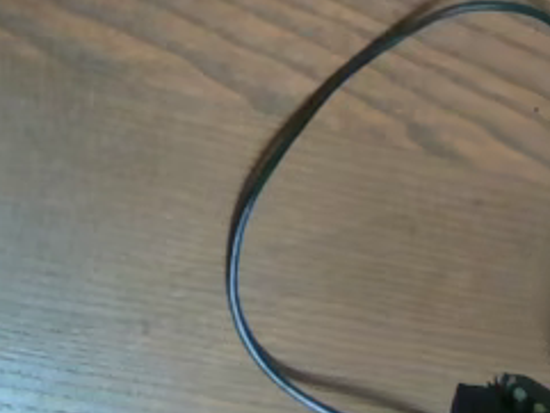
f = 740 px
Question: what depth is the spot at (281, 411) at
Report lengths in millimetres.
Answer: 344 millimetres

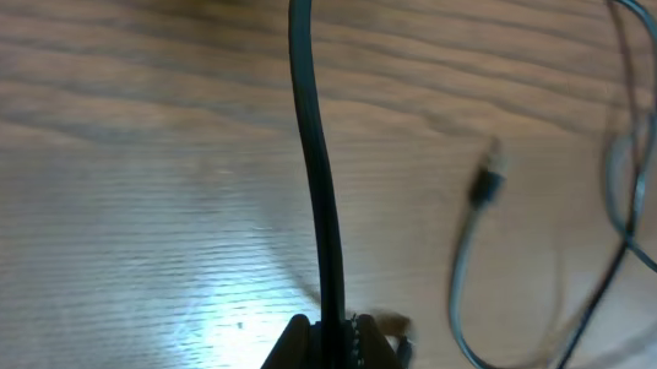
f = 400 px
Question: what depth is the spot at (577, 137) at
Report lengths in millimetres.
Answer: 250 millimetres

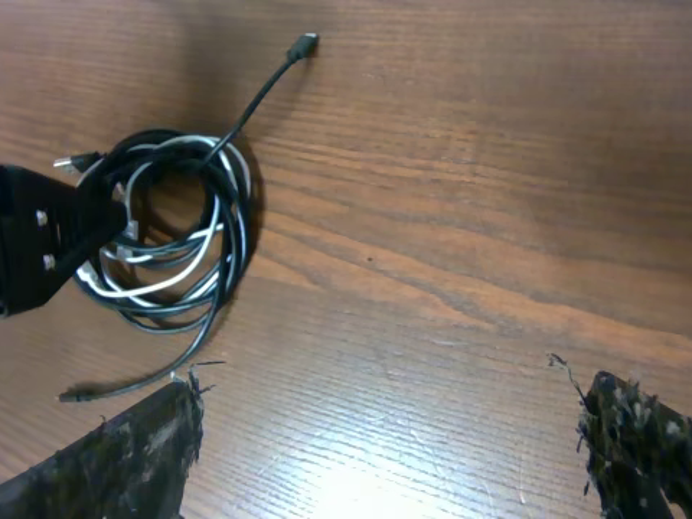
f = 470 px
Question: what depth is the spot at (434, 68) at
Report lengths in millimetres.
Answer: 285 millimetres

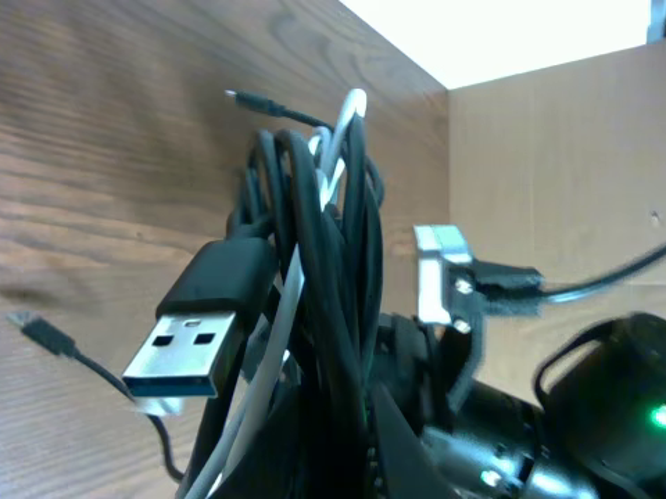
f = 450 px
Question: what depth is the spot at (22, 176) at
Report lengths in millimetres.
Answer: 296 millimetres

